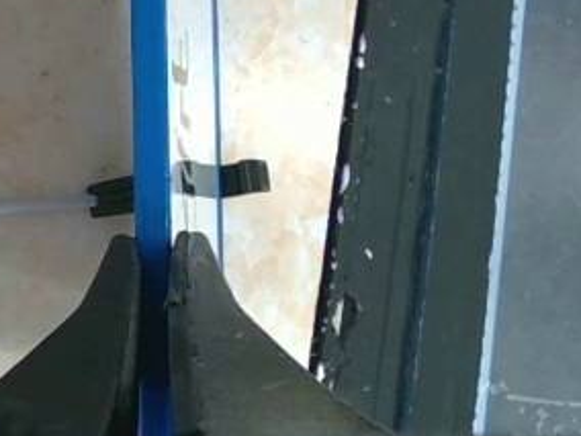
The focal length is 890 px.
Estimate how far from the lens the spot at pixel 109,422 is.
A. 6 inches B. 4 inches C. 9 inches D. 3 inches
D
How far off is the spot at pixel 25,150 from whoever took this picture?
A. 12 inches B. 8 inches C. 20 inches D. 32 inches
A
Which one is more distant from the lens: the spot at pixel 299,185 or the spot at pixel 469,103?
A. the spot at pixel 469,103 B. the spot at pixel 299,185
A
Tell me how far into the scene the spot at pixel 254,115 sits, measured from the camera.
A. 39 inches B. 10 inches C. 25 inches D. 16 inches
D
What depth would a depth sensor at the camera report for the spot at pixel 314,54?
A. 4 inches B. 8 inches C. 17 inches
C
